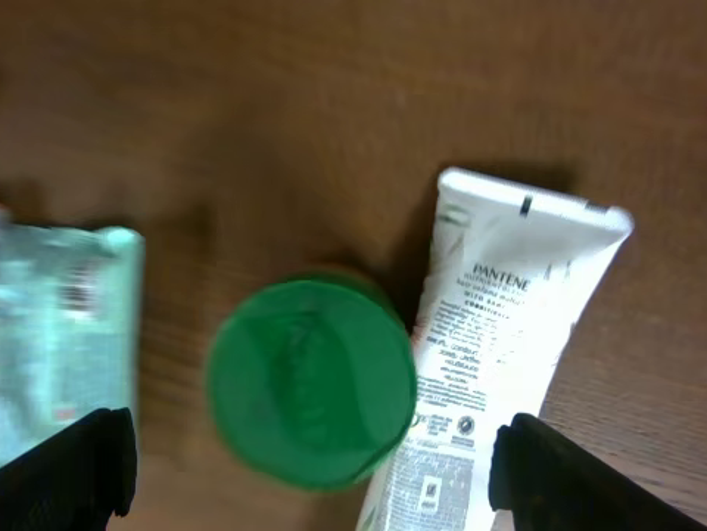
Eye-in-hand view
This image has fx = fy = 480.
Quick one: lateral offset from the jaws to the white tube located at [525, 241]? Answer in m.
Something like 0.088 metres right.

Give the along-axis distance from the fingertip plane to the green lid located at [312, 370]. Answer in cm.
I'd say 4.7 centimetres.

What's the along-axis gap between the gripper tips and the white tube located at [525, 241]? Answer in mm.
109 millimetres ahead.

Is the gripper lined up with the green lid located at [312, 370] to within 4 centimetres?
yes

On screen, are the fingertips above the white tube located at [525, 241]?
No.

